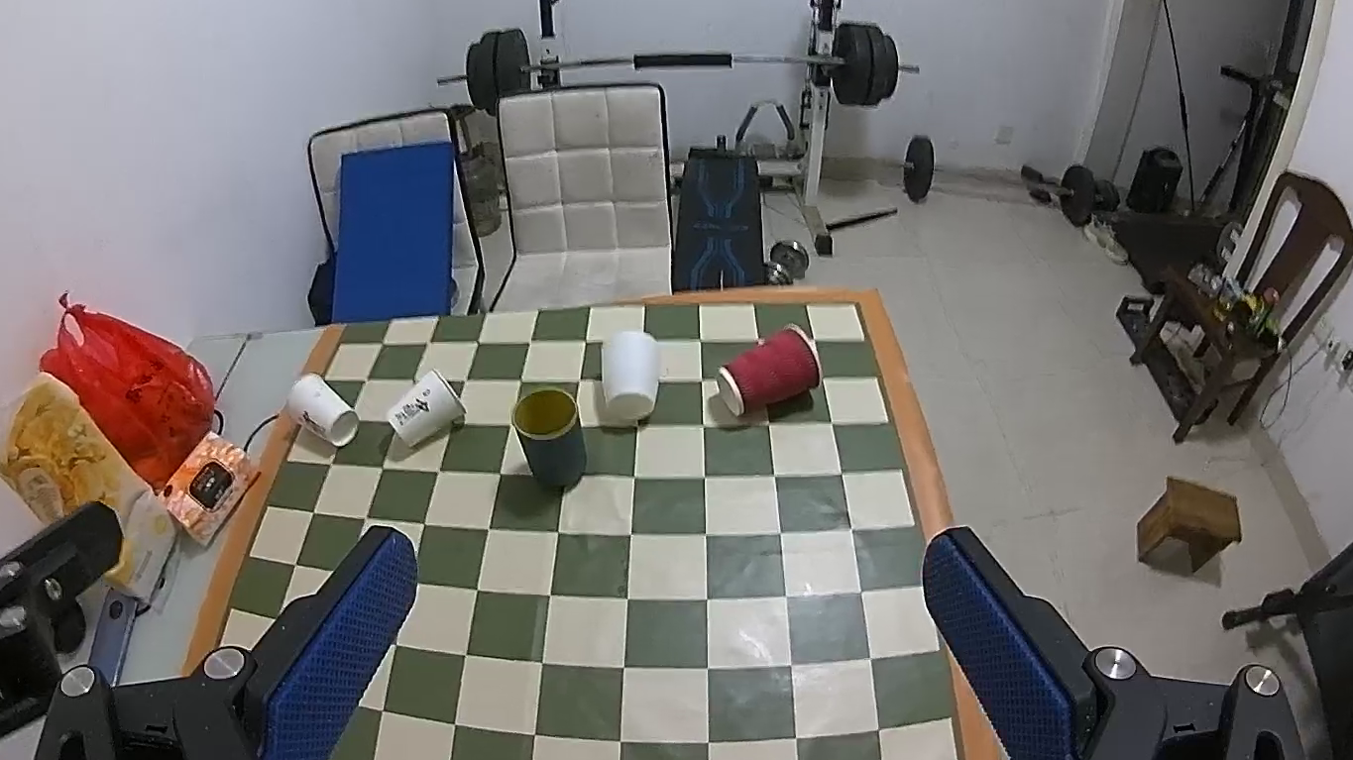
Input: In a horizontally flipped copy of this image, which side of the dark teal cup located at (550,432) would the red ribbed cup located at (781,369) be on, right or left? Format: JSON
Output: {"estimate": "left"}
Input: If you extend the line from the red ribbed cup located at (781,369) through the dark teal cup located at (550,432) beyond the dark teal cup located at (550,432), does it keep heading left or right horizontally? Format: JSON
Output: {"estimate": "left"}
